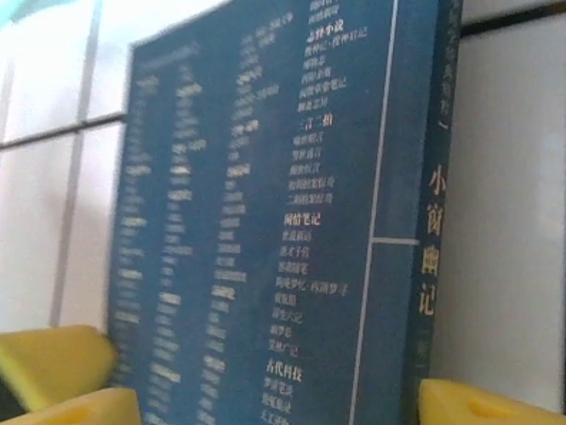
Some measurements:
From the camera, how far is point (280, 308), in meters? Use a full sentence.
Answer: Point (280, 308) is at a depth of 0.126 metres.
Give me the range from the camera to the book at (263, 258). Give it in meters. Use a full sentence.
Answer: The camera sees the book at (263, 258) at a depth of 0.133 metres.
Compare point (296, 50) with point (372, 236): which one is closer to the camera? Use a full sentence.
Answer: Weighing point (296, 50) against point (372, 236) for camera distance, the nearer is point (372, 236).
Estimate the true distance between point (288, 306) and the book at (263, 258). Give it in meters. Use a full sentence.
Answer: A string stretched from point (288, 306) to the book at (263, 258) would measure 0.014 metres.
